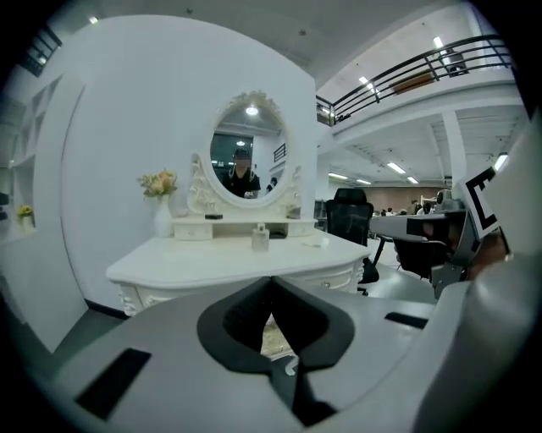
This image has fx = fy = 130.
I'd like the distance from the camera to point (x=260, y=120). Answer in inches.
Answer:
27.4 in
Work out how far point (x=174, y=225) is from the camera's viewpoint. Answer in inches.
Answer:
20.1 in
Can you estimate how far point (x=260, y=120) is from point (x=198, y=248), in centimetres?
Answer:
79.2 cm
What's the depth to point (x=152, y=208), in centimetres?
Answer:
51.4 cm
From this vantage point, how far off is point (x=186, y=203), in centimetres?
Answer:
61.1 cm
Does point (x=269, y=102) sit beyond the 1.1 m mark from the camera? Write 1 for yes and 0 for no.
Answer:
0
